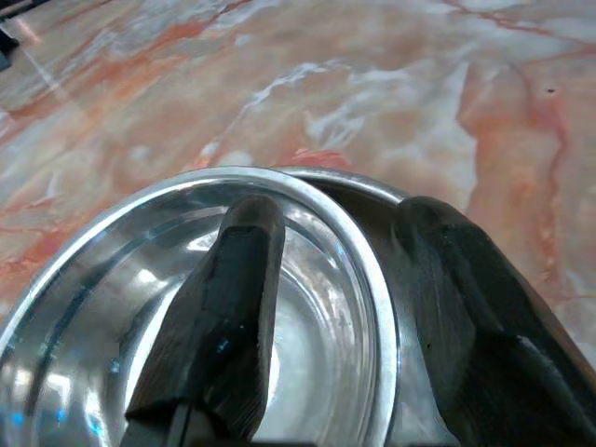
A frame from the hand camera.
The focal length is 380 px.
What is the distance between the surface at (122, 111) and the surface at (180, 121), measured point to point?
about 7.2 cm
distance from camera to the surface at (142, 91)?
about 32.5 cm
How much distance separates the camera from the surface at (122, 111)?
about 31.5 cm
Quick one: depth of the surface at (560, 265)?
about 14.6 cm
Distance from camera to the surface at (378, 26) minus distance to the surface at (521, 127): what is it?
about 9.0 cm
